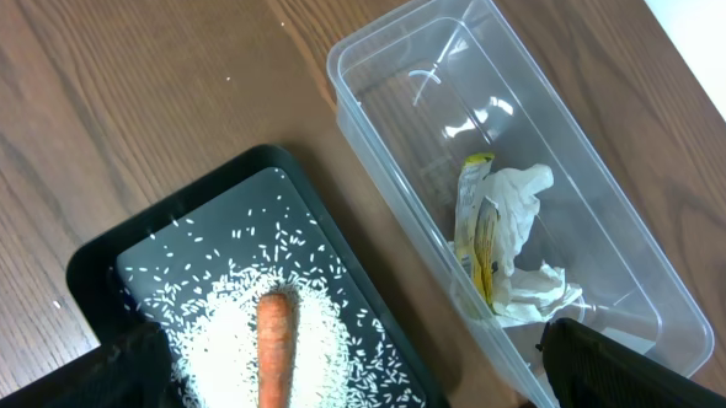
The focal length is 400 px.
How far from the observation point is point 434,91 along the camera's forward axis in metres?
0.378

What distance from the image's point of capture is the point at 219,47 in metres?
0.355

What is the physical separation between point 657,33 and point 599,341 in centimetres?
48.8

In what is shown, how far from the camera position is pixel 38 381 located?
65 millimetres

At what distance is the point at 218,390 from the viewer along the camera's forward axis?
0.320 m

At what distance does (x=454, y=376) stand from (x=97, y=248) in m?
0.309

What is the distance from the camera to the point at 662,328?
30.8 cm

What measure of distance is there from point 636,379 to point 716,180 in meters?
0.476

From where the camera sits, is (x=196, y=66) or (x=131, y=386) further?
(x=196, y=66)

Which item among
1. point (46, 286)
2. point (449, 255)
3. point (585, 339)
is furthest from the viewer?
point (46, 286)

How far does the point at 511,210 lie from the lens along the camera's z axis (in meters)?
0.319

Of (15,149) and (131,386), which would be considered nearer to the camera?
(131,386)

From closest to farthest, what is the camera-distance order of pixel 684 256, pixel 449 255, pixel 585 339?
1. pixel 585 339
2. pixel 449 255
3. pixel 684 256

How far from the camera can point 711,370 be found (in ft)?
1.274

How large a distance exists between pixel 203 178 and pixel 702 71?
50.4 cm

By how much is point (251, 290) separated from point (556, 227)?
0.894 ft

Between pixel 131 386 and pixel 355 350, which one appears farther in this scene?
pixel 355 350

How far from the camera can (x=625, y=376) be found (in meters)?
0.067

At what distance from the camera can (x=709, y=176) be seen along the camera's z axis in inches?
16.31

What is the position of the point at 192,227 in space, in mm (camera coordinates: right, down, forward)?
(-143, 20, 331)

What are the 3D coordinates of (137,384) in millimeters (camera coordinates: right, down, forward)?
(-49, 39, 84)

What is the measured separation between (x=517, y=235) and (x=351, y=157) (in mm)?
155

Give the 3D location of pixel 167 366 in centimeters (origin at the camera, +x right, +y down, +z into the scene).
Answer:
(-4.9, 4.1, 9.9)
